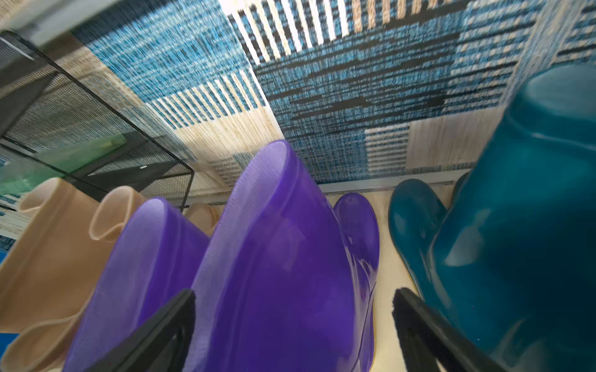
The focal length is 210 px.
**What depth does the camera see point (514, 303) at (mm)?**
Around 146 millimetres

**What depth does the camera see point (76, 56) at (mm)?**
Around 302 millimetres

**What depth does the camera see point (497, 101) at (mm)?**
Around 289 millimetres

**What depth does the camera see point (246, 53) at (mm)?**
Around 281 millimetres

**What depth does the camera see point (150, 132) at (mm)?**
Around 421 millimetres

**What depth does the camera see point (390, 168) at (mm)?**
Around 418 millimetres

